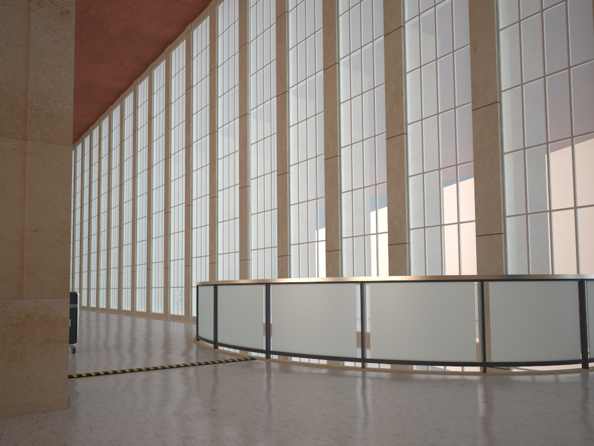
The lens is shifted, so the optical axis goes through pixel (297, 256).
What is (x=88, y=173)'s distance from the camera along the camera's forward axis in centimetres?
5030

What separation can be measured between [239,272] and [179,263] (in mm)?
7722

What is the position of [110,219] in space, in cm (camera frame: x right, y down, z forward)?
(-1571, -310, 4325)

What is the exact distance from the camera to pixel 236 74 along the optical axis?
25.9 m

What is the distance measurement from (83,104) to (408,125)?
3605 centimetres

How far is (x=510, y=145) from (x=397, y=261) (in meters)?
4.85

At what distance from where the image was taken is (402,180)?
1630 cm

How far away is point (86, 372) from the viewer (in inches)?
384

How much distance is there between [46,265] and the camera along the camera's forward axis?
266 inches

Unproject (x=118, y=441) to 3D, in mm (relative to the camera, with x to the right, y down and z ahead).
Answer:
(-1840, 1899, 5277)

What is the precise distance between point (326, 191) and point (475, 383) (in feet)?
39.9

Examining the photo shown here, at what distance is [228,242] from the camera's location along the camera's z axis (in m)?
26.0

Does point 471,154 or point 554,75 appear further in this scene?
point 471,154

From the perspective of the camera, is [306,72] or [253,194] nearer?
[306,72]

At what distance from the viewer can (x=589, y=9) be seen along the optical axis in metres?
11.9

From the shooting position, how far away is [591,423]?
5803mm

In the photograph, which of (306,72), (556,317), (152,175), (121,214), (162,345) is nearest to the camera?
(556,317)

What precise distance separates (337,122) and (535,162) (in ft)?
26.5

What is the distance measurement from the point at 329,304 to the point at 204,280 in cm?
1887

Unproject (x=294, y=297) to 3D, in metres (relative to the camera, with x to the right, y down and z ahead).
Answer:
(-0.05, 0.85, 10.80)

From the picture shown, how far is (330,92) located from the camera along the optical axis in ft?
63.6

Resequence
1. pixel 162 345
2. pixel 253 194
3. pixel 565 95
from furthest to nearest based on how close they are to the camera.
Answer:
pixel 253 194
pixel 162 345
pixel 565 95

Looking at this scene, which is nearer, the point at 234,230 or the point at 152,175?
the point at 234,230
